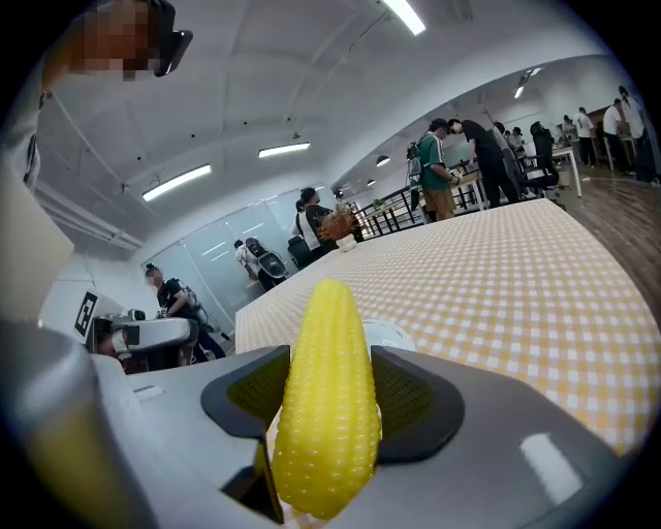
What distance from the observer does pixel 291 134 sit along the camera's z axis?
9.703 ft

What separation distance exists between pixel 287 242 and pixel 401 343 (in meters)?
3.832

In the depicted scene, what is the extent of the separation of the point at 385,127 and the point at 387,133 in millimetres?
142

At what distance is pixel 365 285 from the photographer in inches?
14.82

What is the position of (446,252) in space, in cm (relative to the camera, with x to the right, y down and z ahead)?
(27.0, -3.4, 31.4)

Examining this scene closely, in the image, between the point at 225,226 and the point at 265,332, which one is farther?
the point at 225,226

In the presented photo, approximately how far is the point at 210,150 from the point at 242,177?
1.041 metres

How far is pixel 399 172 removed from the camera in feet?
18.534

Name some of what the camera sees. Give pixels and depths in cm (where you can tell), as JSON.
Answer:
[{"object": "yellow checked cloth", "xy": [516, 278]}, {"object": "plate", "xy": [394, 336], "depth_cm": 18.2}, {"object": "yellow corn cob", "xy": [324, 398]}]

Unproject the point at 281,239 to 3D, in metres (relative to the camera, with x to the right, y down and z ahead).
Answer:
(-1.199, -0.679, 3.670)

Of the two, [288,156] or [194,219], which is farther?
[288,156]

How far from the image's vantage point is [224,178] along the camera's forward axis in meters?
2.922

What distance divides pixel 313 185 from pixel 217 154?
259.8 centimetres

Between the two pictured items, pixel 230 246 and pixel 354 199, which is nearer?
pixel 230 246

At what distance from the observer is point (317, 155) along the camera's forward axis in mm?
4159

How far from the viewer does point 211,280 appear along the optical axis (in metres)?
2.741

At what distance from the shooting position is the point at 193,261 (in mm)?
2568

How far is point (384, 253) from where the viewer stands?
52.4cm
